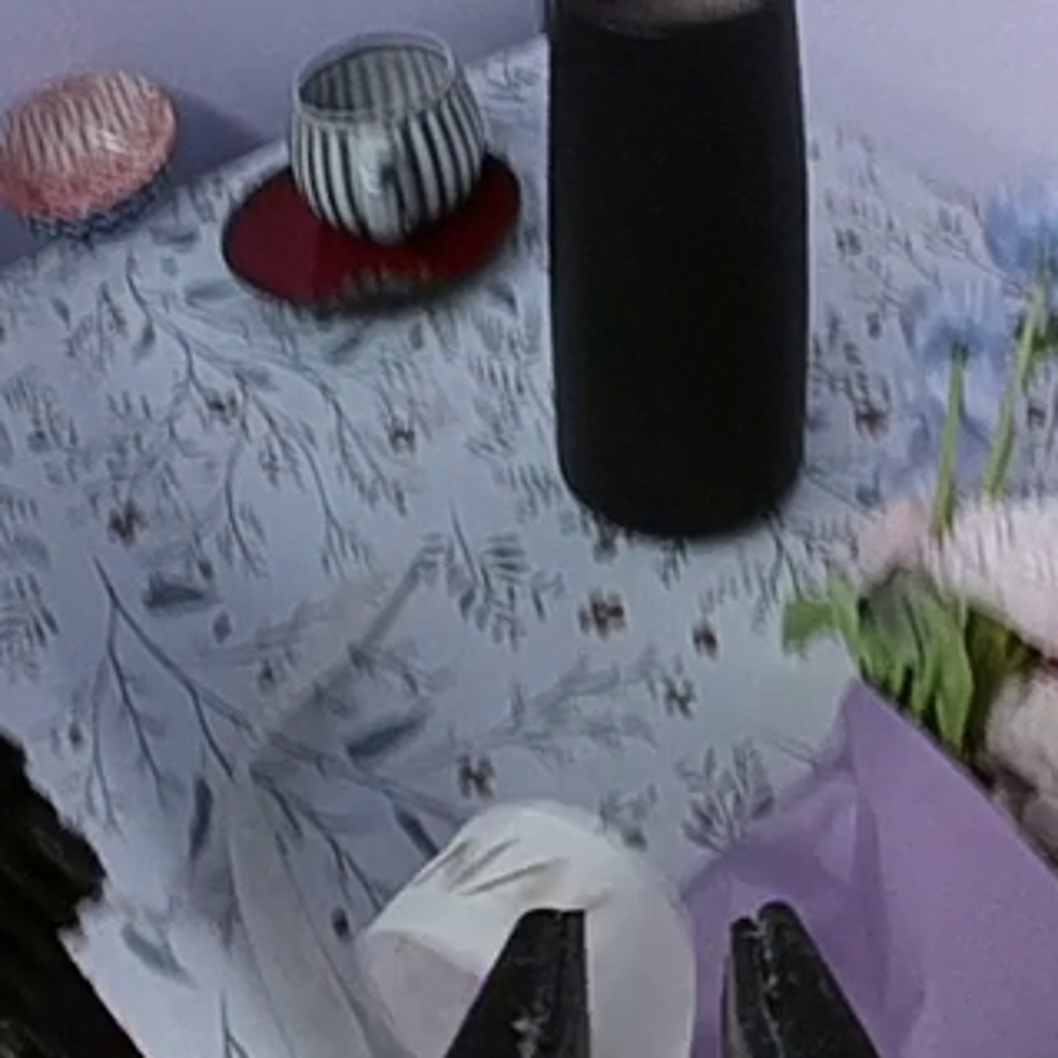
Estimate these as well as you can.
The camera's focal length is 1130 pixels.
Tell me how wide the striped grey cup is. (Unit: inches) Return JSON. Answer: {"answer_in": 3.8}
What's the length of the vector from the red saucer at (283, 247) to the striped grey cup at (386, 154) (inches)? Return JSON. Answer: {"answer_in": 3.7}
